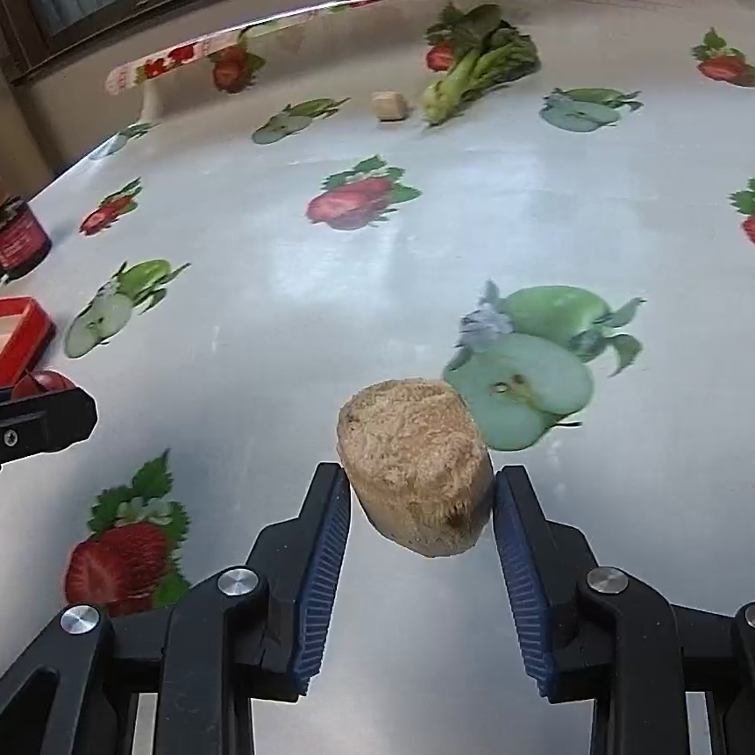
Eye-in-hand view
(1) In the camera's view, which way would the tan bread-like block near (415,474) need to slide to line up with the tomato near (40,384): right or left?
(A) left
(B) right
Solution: (A)
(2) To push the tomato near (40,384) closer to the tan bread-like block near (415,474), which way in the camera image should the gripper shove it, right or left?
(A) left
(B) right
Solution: (B)
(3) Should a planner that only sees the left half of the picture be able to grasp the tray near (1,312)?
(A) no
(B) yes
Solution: (B)
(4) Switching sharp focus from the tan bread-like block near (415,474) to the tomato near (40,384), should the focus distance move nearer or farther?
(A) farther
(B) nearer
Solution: (A)
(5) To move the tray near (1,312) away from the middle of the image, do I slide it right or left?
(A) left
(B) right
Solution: (A)
